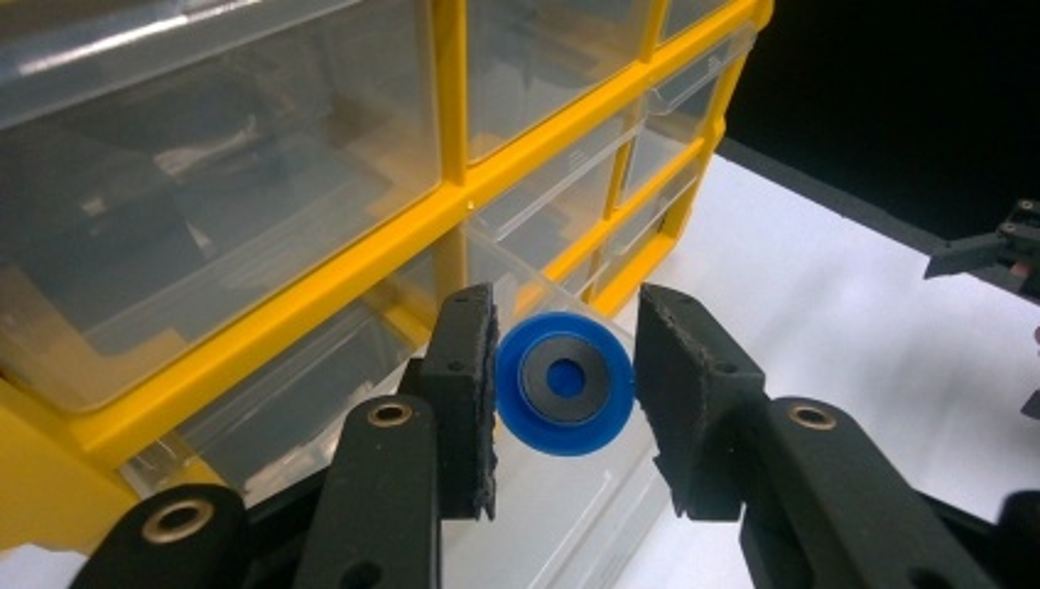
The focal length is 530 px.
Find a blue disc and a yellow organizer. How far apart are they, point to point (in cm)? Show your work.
Blue disc: at (565, 418), depth ≈ 8.7 cm
Yellow organizer: at (67, 494), depth ≈ 10.6 cm
Offset in the image plane ≈ 10.0 cm
Depth offset = 10.6 - 8.7 = 1.9 cm
Distance = √(offset in the image plane² + depth offset²) = √(10.0² + 1.9²) = 10.2 cm
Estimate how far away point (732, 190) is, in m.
0.53
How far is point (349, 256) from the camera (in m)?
0.15
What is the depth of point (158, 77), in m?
0.09
